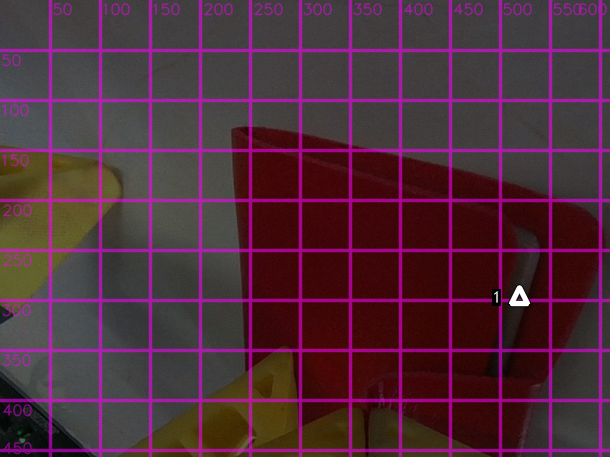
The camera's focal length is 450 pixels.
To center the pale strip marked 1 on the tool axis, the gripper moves 2.9 cm right and 3.0 cm up.
